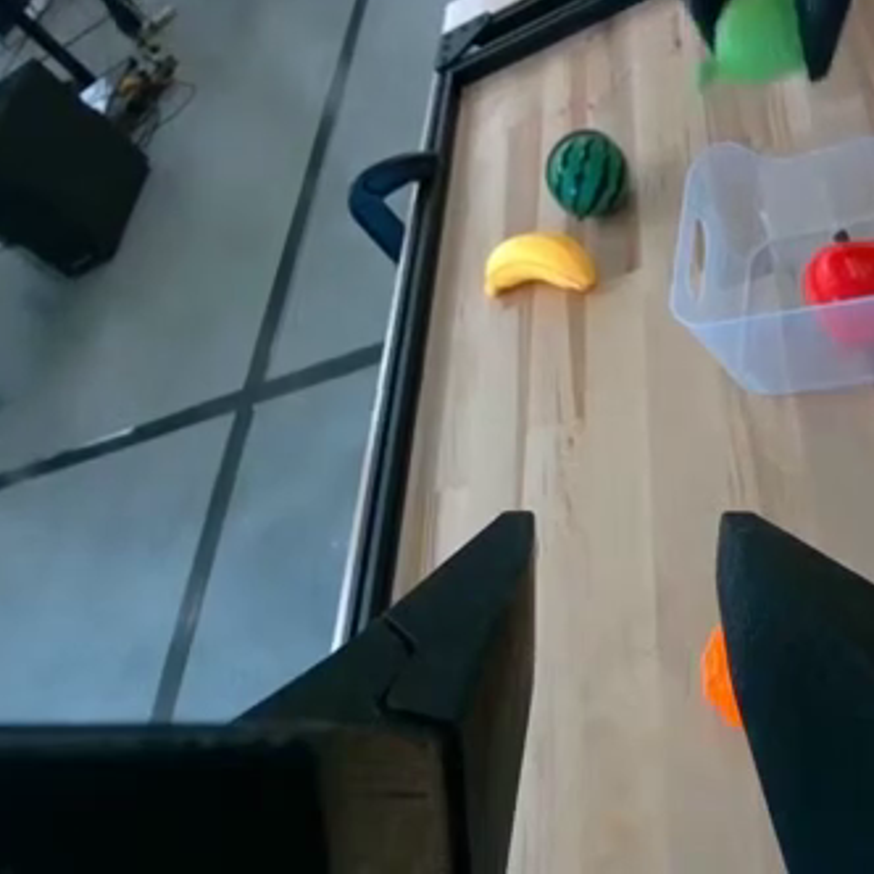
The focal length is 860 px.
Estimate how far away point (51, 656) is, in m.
2.149
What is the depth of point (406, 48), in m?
2.965
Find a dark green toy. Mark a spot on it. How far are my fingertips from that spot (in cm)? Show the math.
Where the fingertips would meet: pixel (643, 555), depth ≈ 11.0 cm
Dark green toy: pixel (585, 161), depth ≈ 60.9 cm
Forward = object depth - fingertip depth = 60.9 - 11.0 = 49.9 cm
Right of the fingertips ≈ 0.5 cm
Down from the fingertips ≈ -19.4 cm
Distance = √(forward² + right² + down²) = √(49.9² + 0.5² + (-19.4)²) = 53.5 cm
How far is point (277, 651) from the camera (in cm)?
177.6
